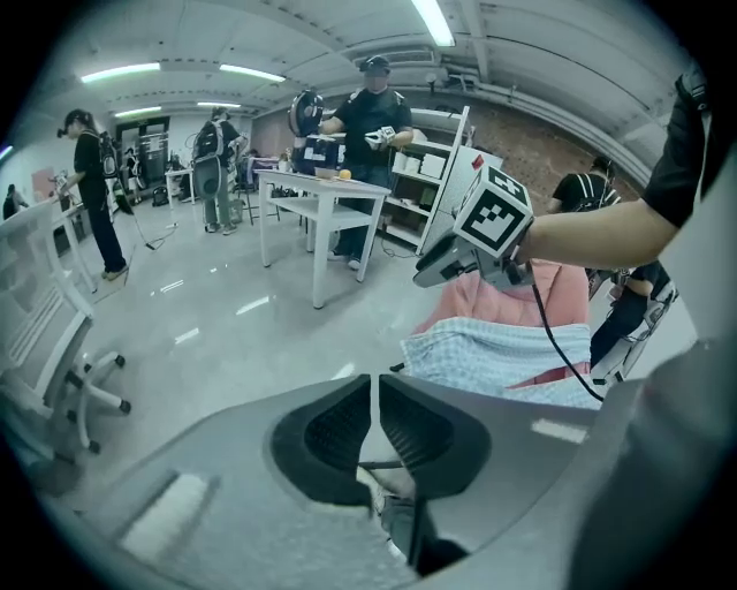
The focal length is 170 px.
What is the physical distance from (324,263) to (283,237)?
1.289 meters

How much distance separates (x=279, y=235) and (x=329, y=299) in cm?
127.6

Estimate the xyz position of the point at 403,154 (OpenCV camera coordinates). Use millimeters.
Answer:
(430, -1857, 2067)

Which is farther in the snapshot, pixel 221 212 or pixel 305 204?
pixel 221 212

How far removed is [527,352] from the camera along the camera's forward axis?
0.332 m

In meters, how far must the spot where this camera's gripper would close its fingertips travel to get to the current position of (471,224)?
0.170

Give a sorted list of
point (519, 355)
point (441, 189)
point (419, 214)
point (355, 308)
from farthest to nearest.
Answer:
point (419, 214) > point (441, 189) > point (355, 308) > point (519, 355)

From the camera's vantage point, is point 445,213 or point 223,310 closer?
point 223,310

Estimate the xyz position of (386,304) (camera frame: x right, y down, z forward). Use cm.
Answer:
(10.5, 12.5, 132.6)

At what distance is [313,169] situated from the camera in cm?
83.4

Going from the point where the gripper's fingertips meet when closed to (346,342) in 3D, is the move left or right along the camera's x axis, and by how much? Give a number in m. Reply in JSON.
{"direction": "left", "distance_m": 0.158}

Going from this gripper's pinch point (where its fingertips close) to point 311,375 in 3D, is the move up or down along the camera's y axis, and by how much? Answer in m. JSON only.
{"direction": "down", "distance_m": 0.357}

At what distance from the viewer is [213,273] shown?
111.9 centimetres

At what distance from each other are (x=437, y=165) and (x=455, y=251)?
7.708 ft

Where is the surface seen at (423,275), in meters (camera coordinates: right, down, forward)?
(0.080, -0.020, 0.270)

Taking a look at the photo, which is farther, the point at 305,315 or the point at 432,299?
the point at 432,299

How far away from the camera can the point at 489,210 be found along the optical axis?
152mm

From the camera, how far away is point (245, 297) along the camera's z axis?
1.022m

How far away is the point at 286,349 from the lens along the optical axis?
0.822 metres

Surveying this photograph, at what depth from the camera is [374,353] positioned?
94.7cm

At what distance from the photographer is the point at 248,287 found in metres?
1.104

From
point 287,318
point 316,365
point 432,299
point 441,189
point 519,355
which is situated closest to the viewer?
point 519,355

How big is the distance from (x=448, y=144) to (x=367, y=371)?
307.3cm

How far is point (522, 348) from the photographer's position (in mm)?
328

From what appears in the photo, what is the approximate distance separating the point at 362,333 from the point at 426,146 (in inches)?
95.07

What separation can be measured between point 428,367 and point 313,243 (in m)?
1.695

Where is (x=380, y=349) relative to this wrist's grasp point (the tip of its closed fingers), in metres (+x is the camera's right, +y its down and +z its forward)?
(0.038, 0.301, 0.866)
